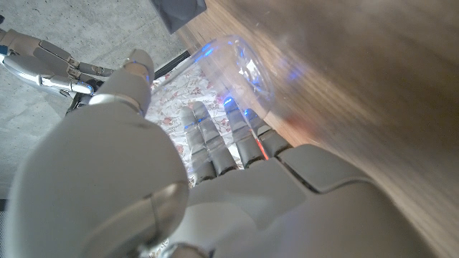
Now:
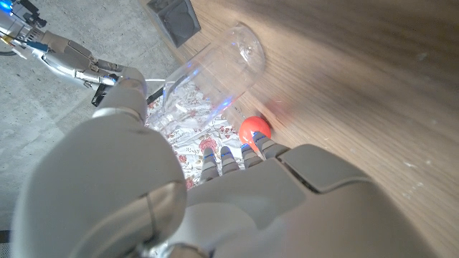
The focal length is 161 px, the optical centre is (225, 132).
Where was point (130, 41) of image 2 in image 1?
[126, 10]
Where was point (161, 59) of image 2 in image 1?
[163, 35]
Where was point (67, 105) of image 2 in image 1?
hidden
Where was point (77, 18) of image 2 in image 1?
out of view
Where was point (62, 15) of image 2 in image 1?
out of view
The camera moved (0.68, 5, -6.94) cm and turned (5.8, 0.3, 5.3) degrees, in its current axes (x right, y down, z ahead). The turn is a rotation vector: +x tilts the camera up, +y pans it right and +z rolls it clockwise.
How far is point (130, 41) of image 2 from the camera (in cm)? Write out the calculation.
Match in image 1: (126, 10)
Lens distortion: small, but non-square pixels can throw off triangulation
Depth by eye ≈ 83.4 cm
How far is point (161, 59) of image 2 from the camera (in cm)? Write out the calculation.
Match in image 1: (163, 35)
Lens distortion: small, but non-square pixels can throw off triangulation
Depth by eye ≈ 98.3 cm
